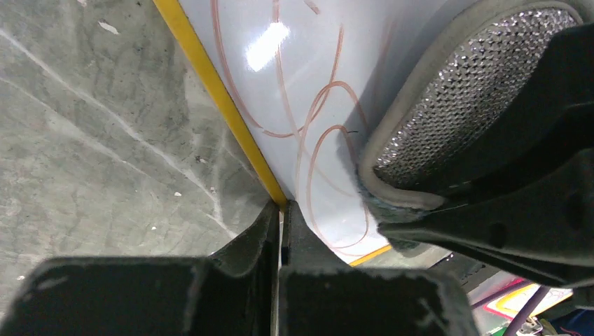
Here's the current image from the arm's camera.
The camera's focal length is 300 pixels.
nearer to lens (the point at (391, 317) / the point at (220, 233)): the point at (391, 317)
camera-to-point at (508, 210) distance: 89 mm
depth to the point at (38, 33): 79 mm
